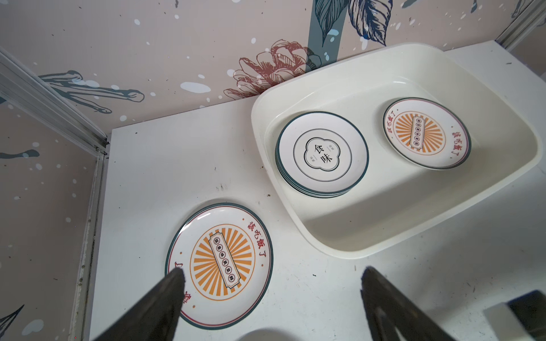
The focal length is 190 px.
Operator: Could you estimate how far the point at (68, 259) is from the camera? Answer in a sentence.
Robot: The camera is separated from the point at (68, 259) by 14.2 inches.
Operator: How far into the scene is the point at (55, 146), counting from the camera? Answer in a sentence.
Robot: The z-distance from the camera to the point at (55, 146) is 15.2 inches.
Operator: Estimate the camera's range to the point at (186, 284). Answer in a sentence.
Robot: Looking through the camera, the point at (186, 284) is about 12.5 inches away.
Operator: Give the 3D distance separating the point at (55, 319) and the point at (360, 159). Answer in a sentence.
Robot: The direct distance between the point at (55, 319) and the point at (360, 159) works out to 23.2 inches.
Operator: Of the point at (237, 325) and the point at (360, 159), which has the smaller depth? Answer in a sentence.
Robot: Of the point at (237, 325) and the point at (360, 159), the camera is closer to the point at (237, 325).
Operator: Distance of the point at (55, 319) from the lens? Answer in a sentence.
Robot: The distance from the camera to the point at (55, 319) is 12.5 inches.
